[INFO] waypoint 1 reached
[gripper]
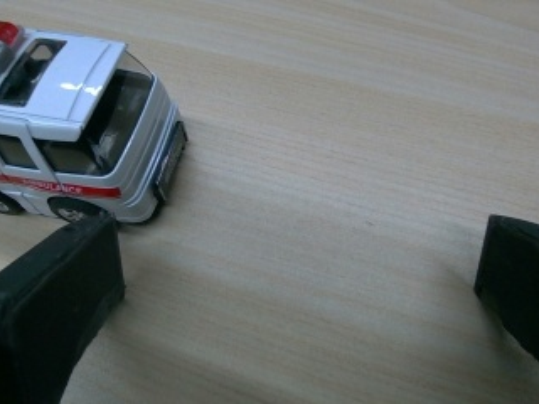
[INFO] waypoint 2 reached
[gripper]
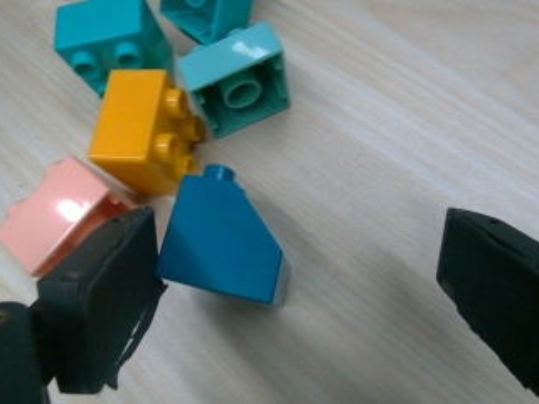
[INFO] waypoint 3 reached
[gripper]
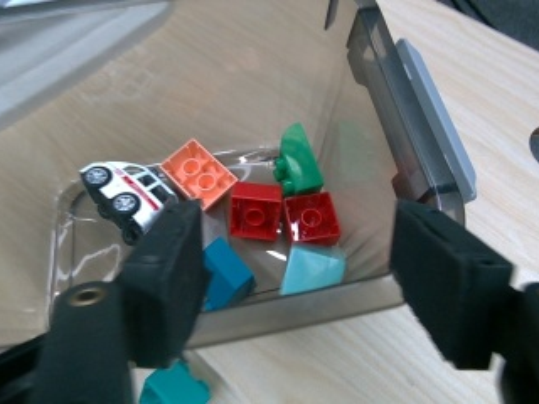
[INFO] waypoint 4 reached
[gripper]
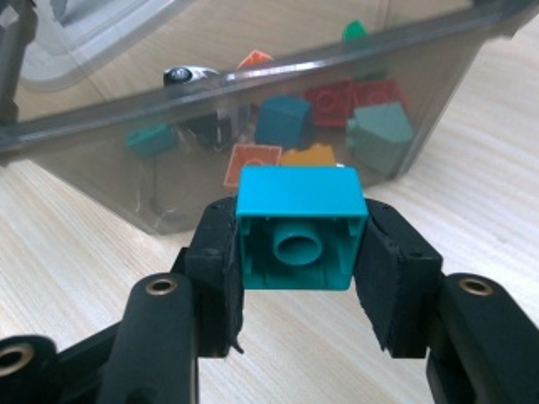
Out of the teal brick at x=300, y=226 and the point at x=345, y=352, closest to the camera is the teal brick at x=300, y=226.
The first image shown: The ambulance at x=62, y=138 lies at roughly 75 millimeters from the camera.
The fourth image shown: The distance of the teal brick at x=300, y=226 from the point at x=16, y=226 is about 264 millimeters.
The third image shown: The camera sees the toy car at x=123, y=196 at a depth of 221 millimeters.
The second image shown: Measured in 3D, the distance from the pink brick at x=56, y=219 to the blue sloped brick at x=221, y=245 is 50 millimeters.
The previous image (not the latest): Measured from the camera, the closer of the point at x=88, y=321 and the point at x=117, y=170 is the point at x=88, y=321.
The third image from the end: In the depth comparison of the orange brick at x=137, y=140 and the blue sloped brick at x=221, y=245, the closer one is the blue sloped brick.
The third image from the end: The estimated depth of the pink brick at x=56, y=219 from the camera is 101 millimeters.
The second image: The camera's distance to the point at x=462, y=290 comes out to 83 millimeters.
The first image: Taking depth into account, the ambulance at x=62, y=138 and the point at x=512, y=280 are 97 millimeters apart.
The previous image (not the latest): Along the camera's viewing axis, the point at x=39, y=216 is 268 millimeters out.
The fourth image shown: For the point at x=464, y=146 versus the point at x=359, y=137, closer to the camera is the point at x=359, y=137.
